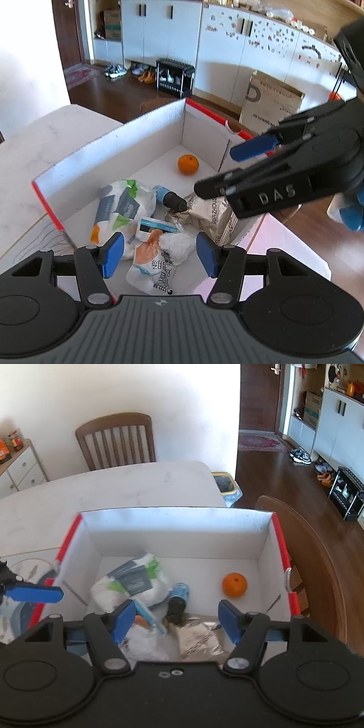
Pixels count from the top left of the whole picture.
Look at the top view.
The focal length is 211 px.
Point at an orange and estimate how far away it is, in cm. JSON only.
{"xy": [188, 164], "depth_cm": 35.2}
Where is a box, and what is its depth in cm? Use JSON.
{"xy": [117, 140], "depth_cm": 29.1}
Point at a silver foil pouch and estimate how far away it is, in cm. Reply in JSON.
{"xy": [207, 218], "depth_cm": 27.8}
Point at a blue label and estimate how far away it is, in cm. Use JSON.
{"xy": [160, 191], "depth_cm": 31.1}
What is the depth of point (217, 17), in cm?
125.0
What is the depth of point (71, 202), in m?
0.297
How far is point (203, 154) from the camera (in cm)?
38.1
